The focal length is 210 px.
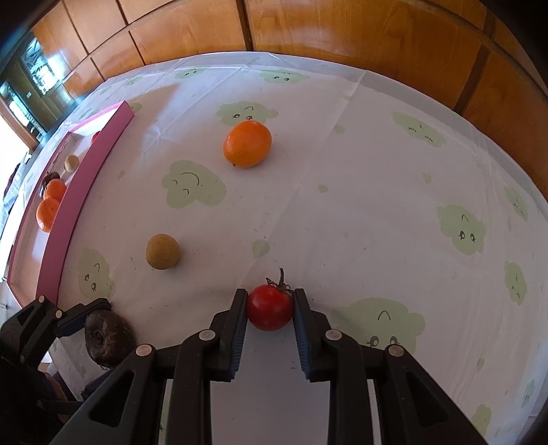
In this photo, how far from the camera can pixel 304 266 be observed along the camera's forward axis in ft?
0.43

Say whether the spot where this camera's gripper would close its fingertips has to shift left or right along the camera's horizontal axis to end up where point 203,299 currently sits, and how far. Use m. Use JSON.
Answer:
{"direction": "left", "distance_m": 0.044}

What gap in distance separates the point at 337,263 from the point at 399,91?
0.26 meters

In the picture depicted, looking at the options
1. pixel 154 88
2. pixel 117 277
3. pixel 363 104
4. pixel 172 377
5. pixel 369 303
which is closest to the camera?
pixel 172 377

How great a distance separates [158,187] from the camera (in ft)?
0.54

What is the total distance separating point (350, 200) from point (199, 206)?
0.370 ft

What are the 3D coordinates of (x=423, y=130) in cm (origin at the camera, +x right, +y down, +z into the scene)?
(17.3, -12.2, 16.6)

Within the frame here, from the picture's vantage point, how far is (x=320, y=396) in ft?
0.32

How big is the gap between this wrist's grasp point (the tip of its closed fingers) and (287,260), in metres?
0.03

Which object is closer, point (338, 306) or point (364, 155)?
point (338, 306)

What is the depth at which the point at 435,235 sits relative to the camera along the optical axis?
0.13 m

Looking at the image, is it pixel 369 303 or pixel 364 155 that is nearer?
pixel 369 303

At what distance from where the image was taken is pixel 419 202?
138mm

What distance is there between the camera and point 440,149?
155mm

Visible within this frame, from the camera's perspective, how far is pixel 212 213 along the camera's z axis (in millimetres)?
150

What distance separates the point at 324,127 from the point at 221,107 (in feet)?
0.39

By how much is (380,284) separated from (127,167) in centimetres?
25.8

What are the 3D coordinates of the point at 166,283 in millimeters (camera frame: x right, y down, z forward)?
(-72, 31, 133)

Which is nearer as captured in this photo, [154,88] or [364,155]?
[364,155]

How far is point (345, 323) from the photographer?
0.376 ft

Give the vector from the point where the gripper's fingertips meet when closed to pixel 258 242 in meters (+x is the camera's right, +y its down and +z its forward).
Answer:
(-0.009, -0.034, 0.009)

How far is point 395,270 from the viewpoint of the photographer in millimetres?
122

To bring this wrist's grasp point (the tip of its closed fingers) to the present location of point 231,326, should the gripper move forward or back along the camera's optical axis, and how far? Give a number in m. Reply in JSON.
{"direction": "back", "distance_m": 0.044}

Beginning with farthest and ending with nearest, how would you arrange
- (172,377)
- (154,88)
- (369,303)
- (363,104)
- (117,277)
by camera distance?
(154,88)
(363,104)
(117,277)
(369,303)
(172,377)

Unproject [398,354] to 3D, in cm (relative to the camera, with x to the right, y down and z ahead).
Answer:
(5.0, 4.5, 6.2)

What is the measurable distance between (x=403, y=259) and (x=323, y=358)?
0.10 meters

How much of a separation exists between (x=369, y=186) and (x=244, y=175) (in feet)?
0.32
